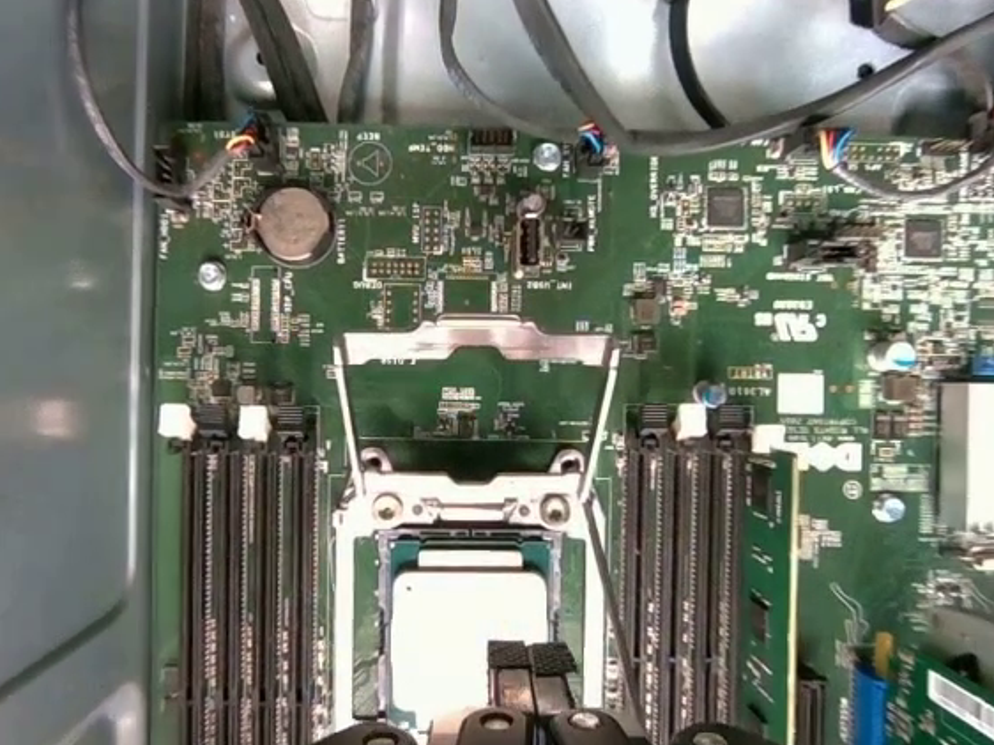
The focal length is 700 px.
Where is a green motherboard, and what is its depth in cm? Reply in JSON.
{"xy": [434, 301], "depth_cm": 19.9}
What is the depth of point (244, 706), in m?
0.196
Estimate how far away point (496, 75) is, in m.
0.214
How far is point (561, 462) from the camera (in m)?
0.198
